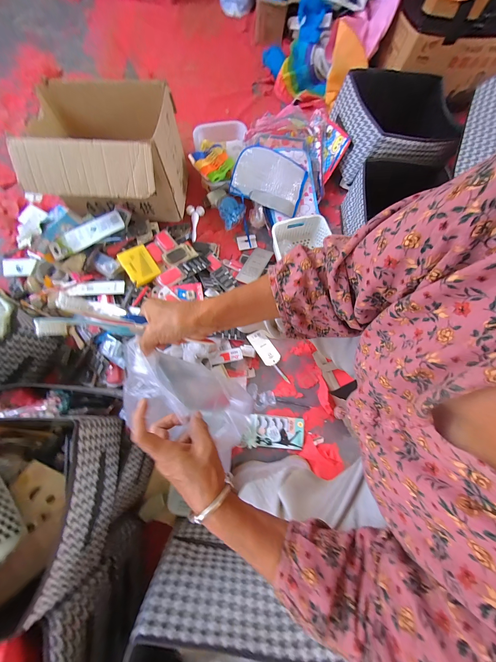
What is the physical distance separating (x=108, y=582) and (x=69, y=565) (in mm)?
190

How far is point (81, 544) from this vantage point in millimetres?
416

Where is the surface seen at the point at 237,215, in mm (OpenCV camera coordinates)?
(-39, -429, 849)

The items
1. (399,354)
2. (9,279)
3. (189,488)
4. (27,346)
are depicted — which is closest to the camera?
(399,354)

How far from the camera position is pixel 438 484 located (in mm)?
175

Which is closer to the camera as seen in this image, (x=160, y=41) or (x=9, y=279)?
(x=9, y=279)

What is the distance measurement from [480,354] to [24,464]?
0.704 metres

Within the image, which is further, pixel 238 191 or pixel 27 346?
pixel 238 191

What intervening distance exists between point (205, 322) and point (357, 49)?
1.356 m

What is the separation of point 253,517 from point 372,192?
0.966 metres

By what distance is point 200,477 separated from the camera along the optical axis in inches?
9.89

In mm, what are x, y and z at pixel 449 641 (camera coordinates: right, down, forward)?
(137, 210, 161)

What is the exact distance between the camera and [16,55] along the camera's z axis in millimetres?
1032

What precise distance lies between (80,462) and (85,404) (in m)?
0.260

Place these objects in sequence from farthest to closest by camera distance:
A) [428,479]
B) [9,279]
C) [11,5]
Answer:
[11,5]
[9,279]
[428,479]

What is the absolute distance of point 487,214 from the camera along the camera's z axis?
0.458ft

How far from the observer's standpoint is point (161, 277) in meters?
0.749

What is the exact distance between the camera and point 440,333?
0.187m

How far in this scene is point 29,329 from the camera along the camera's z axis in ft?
2.066

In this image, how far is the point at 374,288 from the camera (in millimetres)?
234

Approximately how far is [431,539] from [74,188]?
950 millimetres

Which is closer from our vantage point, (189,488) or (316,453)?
(189,488)

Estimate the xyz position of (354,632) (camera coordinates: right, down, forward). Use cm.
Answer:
(9.4, 26.6, 21.0)
